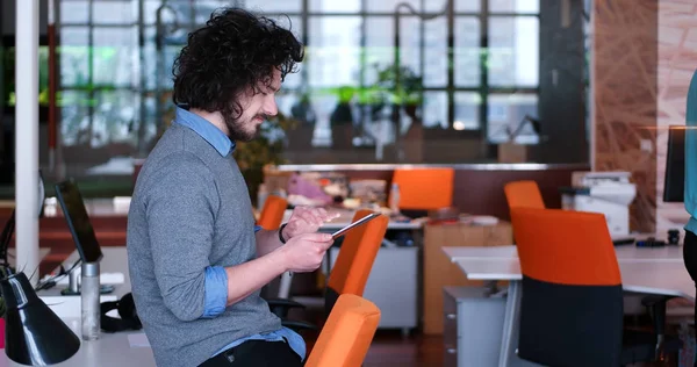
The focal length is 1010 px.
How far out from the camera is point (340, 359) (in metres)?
1.76

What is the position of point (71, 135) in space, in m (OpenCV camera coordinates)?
(-3.35, -0.58, 12.26)

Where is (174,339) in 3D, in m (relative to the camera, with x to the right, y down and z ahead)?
(-0.39, 0.35, 2.29)

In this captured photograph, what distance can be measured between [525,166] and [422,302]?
3.27 m

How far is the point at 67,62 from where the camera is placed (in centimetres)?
1249

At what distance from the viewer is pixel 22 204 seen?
422cm

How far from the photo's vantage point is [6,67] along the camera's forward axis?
7.82m

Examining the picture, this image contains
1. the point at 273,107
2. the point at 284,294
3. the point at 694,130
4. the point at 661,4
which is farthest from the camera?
the point at 284,294

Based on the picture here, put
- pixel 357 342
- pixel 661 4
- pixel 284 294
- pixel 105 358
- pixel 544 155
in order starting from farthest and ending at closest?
pixel 544 155
pixel 284 294
pixel 661 4
pixel 105 358
pixel 357 342

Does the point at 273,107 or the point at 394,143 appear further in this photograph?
the point at 394,143

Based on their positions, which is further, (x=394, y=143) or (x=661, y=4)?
(x=394, y=143)

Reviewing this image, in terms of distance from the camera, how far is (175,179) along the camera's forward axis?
2.16 metres

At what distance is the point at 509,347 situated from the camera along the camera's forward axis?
4.77 m

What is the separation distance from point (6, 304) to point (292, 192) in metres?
6.27

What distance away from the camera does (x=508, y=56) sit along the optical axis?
11.6m

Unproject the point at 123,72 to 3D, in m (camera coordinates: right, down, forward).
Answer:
(-2.73, -1.35, 12.30)

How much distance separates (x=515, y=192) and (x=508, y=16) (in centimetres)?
520

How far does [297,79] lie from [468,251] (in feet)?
22.3

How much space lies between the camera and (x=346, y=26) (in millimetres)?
12266

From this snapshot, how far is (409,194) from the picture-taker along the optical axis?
9227mm

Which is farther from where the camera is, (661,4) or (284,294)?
(284,294)

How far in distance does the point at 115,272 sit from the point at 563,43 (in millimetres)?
7183

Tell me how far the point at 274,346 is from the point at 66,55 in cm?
1086
